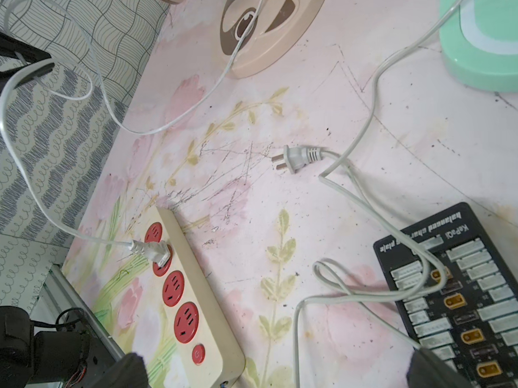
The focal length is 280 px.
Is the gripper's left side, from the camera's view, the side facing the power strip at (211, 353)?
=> Yes.
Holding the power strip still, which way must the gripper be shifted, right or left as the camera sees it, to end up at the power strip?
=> Left.
